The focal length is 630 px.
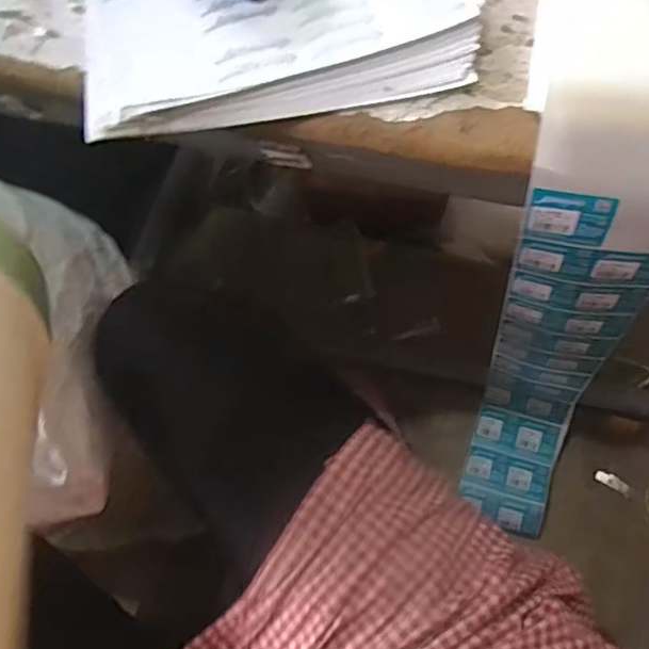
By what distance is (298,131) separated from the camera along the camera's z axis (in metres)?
0.409

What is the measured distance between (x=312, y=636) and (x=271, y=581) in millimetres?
45

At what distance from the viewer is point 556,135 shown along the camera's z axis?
0.362m

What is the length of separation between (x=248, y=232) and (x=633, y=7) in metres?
0.719

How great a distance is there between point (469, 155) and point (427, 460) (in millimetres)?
586

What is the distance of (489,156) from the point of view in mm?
379

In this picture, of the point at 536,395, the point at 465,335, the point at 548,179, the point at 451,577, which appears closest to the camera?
the point at 548,179

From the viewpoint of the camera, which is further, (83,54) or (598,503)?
(598,503)

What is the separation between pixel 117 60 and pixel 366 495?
32.4 cm

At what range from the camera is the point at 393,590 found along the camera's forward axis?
42.4 cm

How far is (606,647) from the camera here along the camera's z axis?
42.8 cm

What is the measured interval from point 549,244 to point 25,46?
0.376 meters

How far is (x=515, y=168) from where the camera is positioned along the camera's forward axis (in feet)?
1.244

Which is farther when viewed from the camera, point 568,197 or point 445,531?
point 445,531

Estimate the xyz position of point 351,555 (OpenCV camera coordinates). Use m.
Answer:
(0.020, 0.153, 0.425)

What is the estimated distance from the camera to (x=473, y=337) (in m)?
0.953

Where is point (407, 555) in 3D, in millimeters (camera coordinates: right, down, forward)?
(58, 156, 427)

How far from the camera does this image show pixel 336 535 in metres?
0.431

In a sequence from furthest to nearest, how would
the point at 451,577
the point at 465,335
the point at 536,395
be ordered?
1. the point at 465,335
2. the point at 536,395
3. the point at 451,577

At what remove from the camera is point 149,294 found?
1054 mm

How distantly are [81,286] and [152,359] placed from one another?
515 millimetres

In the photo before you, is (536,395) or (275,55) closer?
(275,55)

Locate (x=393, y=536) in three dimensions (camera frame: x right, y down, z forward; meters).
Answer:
(0.049, 0.144, 0.431)
